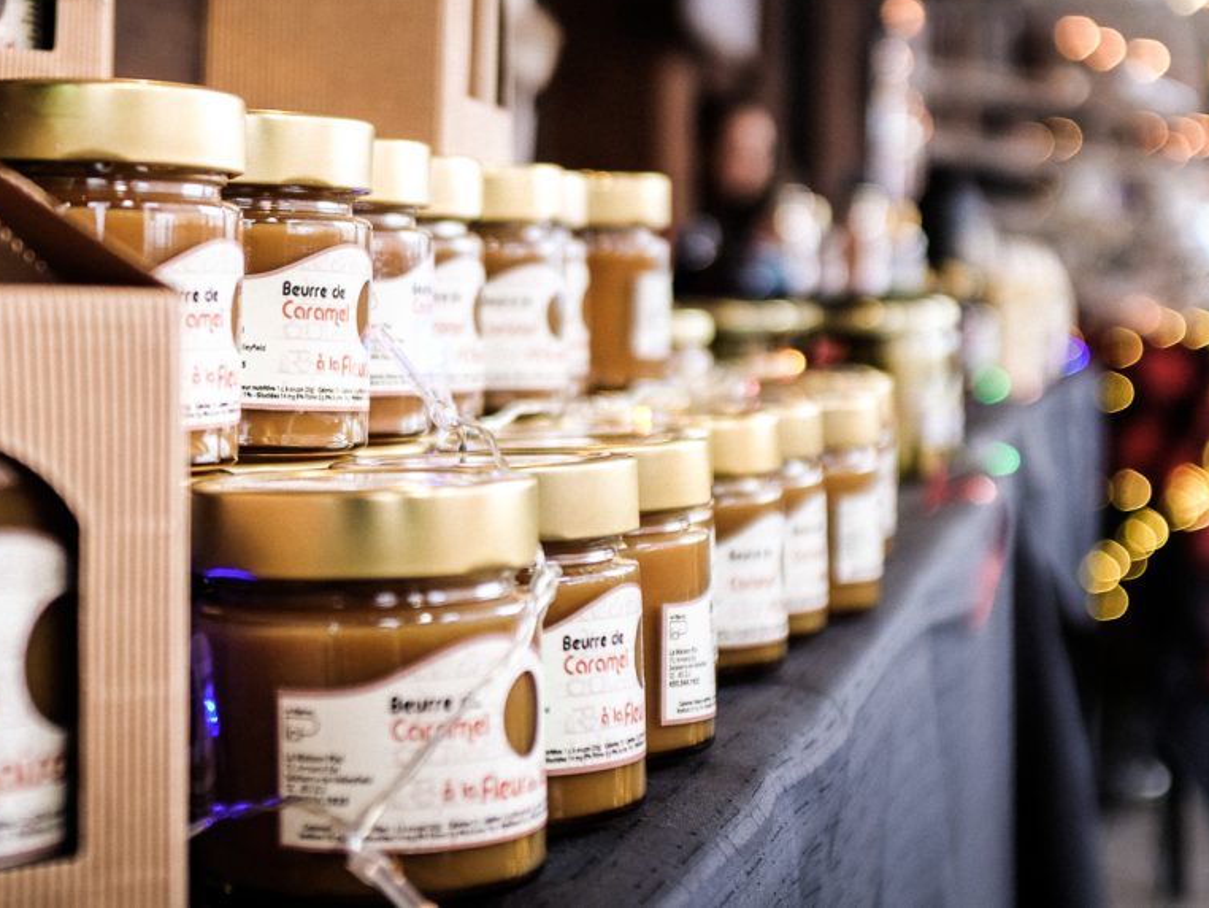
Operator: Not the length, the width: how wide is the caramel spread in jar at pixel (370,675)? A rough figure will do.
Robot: Around 0.07 m across.
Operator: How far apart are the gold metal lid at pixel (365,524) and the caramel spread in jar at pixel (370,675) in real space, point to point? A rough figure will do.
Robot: Approximately 0.03 m.
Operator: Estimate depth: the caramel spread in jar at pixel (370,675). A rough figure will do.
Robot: The caramel spread in jar at pixel (370,675) sits about 0.52 m away.
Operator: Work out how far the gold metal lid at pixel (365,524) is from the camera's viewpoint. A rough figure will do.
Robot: 0.53 m.
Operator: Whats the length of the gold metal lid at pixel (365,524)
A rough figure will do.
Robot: 0.07 m.
